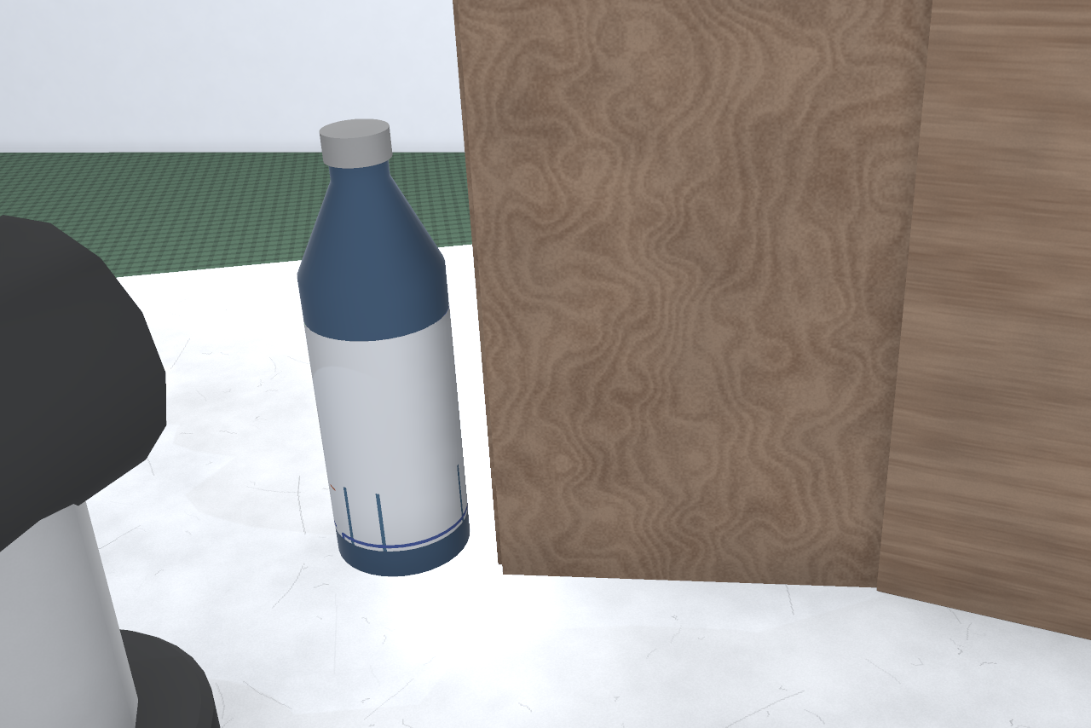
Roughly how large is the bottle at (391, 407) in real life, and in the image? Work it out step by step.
Actual span ≈ 21.8 cm
Edges: (348, 119), (416, 574)
Apparent span = √((416 - 348)² + (574 - 119)²) = 460 px
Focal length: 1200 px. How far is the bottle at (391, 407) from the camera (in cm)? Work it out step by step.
Depth = focal length × actual span / apparent span = 1200 × 21.8 / 460 = 56.9 cm
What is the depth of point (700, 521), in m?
0.552
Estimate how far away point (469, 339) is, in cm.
81.5
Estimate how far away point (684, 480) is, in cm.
54.3
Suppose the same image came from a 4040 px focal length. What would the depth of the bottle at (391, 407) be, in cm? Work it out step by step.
Depth = focal length × actual span / apparent span = 4040 × 21.8 / 460 = 191.5 cm
